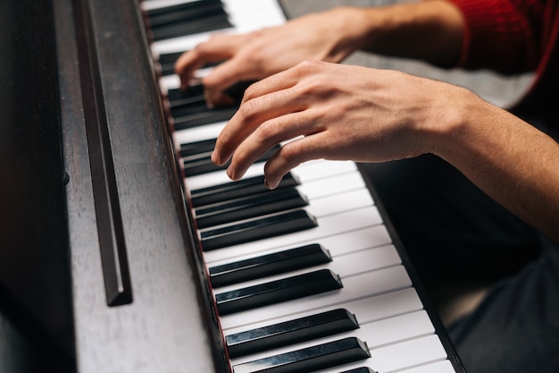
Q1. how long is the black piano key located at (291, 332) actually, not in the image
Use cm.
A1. 9.0

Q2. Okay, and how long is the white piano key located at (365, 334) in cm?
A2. 14.1

